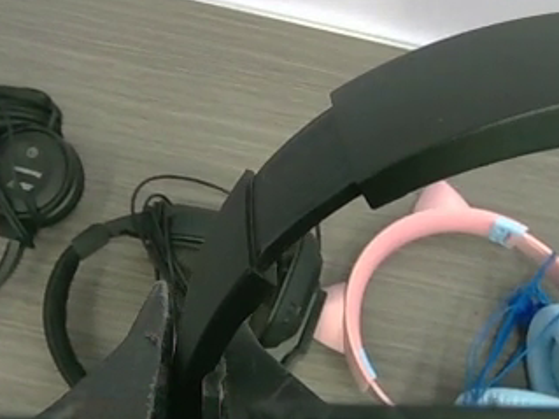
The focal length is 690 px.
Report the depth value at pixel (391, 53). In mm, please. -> About 611 millimetres from the camera.
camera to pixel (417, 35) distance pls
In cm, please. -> 61.8 centimetres, roughly.
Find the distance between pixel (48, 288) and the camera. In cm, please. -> Roughly 43.5 centimetres from the viewpoint.
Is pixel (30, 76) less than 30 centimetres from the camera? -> No.
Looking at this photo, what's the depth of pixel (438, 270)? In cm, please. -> 53.8 centimetres or so.
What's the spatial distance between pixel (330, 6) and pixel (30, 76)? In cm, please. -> Somewhere around 26.1 centimetres.
